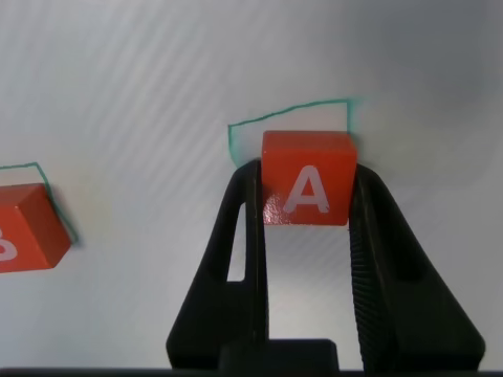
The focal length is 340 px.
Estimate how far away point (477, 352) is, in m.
0.06
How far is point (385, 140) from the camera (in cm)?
12.1
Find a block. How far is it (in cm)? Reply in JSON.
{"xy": [5, 231], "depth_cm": 11.6}
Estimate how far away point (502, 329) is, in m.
0.17
